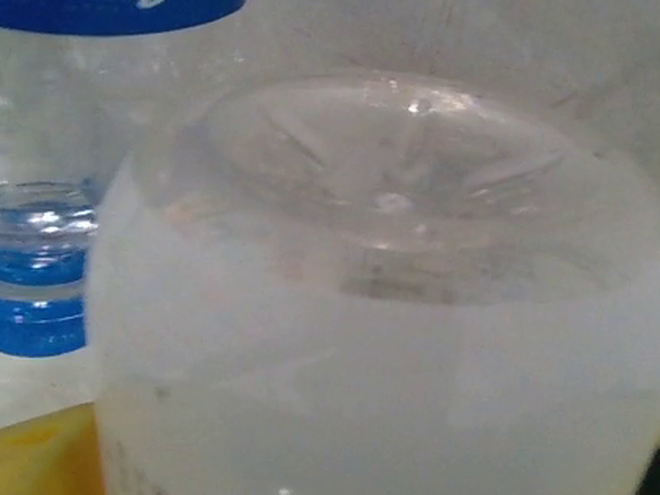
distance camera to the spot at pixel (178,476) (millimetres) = 69
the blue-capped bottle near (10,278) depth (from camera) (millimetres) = 109
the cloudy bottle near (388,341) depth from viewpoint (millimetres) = 86
